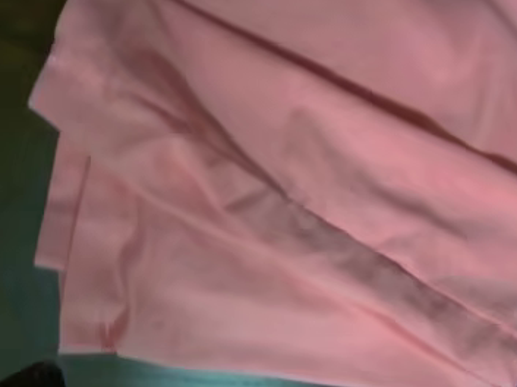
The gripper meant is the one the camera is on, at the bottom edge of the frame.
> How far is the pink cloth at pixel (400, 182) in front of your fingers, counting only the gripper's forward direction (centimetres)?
about 15.0 cm
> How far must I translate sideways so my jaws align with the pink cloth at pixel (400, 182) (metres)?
0.059 m right
